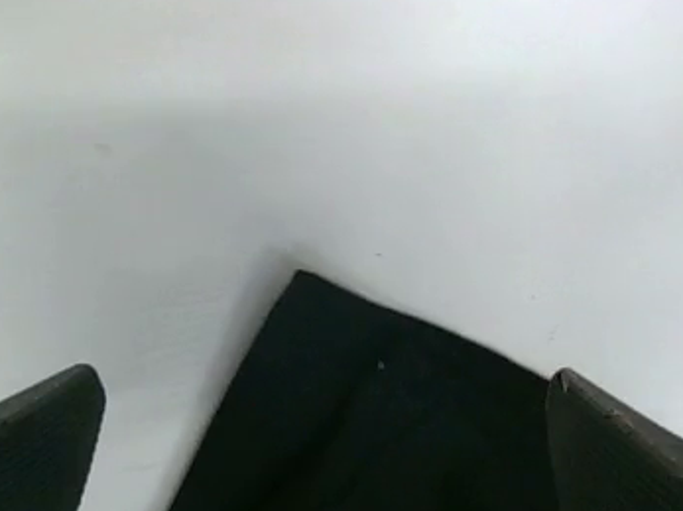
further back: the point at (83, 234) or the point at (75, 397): the point at (83, 234)
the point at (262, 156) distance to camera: 273 mm
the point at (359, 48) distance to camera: 287 mm
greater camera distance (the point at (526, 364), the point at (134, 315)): the point at (526, 364)
